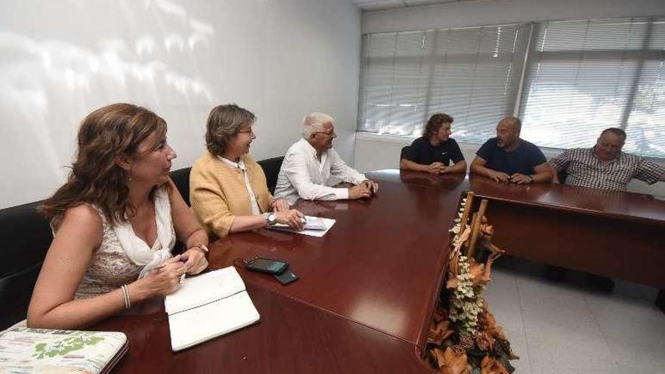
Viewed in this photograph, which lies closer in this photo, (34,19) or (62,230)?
(62,230)

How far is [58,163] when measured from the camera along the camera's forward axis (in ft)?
5.16

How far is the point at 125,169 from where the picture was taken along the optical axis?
976mm

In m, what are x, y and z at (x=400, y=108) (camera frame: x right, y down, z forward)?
(1.03, -1.20, 4.61)

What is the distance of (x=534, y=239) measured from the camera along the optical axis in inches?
90.7

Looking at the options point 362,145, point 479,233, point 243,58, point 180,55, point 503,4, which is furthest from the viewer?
point 362,145

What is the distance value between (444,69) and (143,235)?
4258 millimetres

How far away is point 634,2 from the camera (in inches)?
129

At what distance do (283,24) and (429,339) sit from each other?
2.99 metres

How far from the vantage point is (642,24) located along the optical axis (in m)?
3.27

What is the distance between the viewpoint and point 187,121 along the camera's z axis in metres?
2.21

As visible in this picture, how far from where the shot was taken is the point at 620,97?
134 inches

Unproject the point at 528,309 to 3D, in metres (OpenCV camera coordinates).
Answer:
(1.41, 0.88, 2.18)

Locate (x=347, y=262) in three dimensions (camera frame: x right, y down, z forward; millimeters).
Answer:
(57, 278, 1115)

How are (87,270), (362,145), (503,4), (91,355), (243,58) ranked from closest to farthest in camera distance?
(91,355) < (87,270) < (243,58) < (503,4) < (362,145)

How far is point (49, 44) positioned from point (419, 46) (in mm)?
4086

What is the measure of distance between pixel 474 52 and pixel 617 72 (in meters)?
1.54

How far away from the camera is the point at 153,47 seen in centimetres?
191

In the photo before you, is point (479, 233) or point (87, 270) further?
point (479, 233)

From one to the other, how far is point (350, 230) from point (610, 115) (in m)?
3.87

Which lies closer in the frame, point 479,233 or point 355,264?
point 355,264

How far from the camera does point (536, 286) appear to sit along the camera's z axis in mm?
2469

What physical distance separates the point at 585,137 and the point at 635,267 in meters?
2.17
